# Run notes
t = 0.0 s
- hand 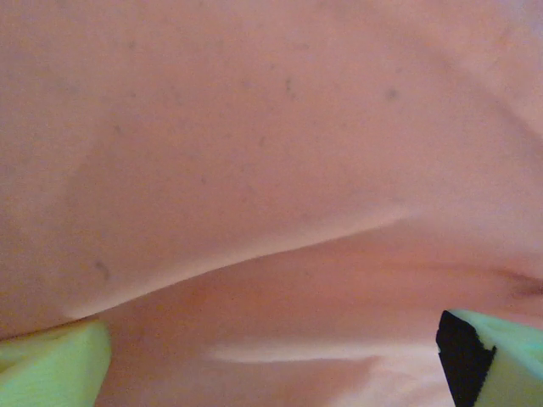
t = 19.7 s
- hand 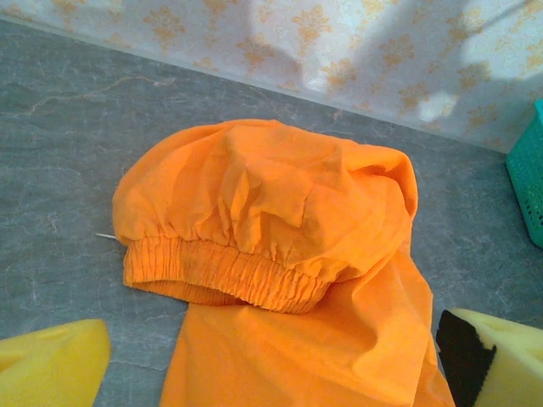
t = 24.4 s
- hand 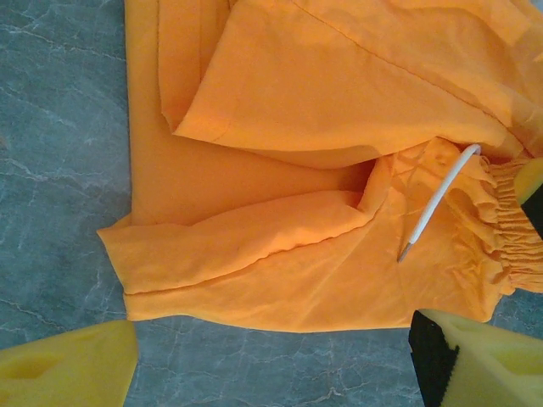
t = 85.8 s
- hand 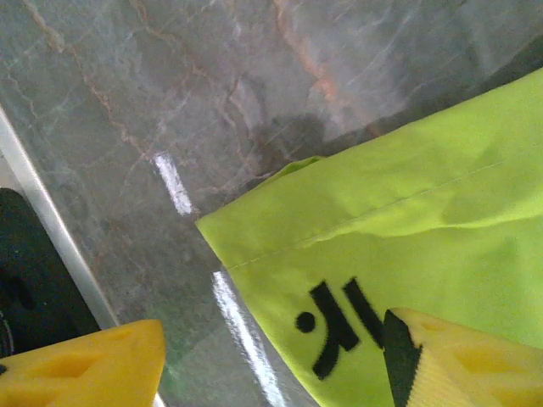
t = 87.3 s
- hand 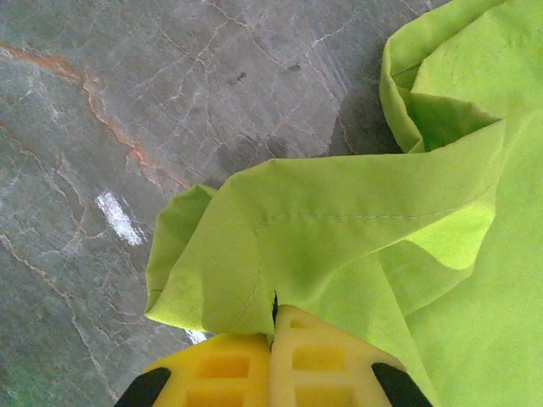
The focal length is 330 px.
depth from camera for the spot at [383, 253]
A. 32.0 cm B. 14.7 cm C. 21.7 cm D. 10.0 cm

B.

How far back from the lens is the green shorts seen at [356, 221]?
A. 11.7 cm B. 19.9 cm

A.

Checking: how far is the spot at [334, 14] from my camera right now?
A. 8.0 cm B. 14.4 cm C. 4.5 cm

B.

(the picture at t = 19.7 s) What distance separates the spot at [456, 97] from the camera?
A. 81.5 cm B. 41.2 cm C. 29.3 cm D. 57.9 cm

D.

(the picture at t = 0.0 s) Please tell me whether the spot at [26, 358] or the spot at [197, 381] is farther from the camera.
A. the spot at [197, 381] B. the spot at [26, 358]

A.

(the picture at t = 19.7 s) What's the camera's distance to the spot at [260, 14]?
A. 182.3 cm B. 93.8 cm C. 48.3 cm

C.

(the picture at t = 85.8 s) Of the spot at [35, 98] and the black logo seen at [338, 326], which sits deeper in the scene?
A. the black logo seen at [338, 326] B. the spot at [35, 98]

B.

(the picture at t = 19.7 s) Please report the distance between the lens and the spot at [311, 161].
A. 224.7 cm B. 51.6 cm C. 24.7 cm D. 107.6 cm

C.

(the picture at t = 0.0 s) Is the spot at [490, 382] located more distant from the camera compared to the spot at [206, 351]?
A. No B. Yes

A.

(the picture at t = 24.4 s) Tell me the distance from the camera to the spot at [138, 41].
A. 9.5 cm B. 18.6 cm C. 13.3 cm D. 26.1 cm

B.

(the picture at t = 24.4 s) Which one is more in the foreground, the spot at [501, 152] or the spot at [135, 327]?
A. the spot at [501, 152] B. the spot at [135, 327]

B.

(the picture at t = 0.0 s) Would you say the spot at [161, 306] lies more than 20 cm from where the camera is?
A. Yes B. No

B.

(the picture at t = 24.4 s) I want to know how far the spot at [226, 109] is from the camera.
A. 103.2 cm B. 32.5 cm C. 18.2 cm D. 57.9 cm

C.

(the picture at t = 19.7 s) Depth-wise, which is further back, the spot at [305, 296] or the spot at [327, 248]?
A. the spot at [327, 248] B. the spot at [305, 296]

B.

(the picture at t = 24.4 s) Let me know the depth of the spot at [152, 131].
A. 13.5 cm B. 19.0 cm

B.

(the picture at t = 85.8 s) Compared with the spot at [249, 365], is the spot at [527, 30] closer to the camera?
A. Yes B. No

A.

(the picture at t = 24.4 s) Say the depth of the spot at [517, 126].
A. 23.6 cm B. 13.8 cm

A.

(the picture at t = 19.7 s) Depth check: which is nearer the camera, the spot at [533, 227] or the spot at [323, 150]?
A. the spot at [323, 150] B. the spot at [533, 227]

A.

